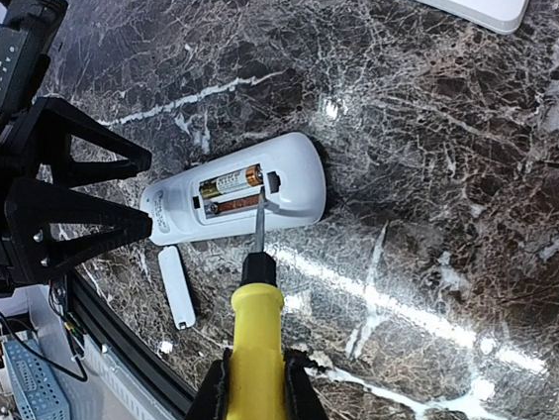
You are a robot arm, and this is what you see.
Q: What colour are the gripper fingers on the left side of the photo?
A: The gripper fingers are black.
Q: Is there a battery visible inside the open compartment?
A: Yes, there is.
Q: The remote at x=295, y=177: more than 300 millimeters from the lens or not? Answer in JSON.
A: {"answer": false}
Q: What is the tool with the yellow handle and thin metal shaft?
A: It is a screwdriver.
